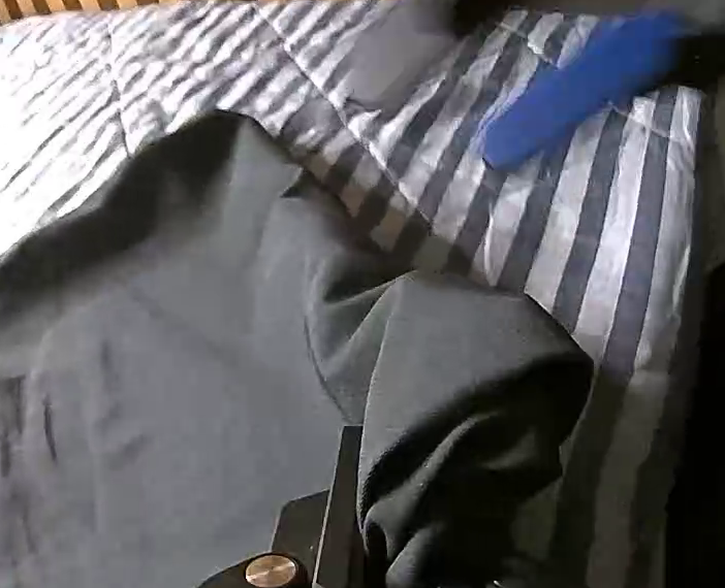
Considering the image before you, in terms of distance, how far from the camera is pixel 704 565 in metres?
0.132

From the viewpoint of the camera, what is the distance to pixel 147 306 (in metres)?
0.226

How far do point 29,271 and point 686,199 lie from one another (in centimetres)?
25.9

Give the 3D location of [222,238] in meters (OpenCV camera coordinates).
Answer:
(-0.053, -0.021, 0.236)

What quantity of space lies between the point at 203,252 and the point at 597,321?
0.472 ft

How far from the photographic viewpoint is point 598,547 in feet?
0.440

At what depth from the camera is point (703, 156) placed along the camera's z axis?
0.213 meters

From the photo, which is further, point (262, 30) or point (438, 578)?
point (262, 30)

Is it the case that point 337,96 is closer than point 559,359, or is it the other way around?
point 559,359

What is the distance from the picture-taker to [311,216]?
22.1cm

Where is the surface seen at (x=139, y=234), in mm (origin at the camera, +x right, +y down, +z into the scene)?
(-92, -24, 249)

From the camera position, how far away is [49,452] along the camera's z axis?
0.631 ft

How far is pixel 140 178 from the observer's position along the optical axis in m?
0.258

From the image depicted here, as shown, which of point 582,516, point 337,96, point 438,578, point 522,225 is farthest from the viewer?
point 337,96

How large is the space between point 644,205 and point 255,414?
0.147 meters

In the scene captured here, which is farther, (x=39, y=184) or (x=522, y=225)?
(x=39, y=184)

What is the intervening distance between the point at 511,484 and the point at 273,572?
0.040 m

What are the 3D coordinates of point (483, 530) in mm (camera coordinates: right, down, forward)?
(18, 36, 91)

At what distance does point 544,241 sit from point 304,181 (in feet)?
0.302

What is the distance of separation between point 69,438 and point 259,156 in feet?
0.433

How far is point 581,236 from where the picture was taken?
20.4 cm

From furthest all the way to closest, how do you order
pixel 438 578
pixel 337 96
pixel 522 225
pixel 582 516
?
pixel 337 96
pixel 522 225
pixel 582 516
pixel 438 578

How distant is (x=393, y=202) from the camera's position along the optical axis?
9.51 inches
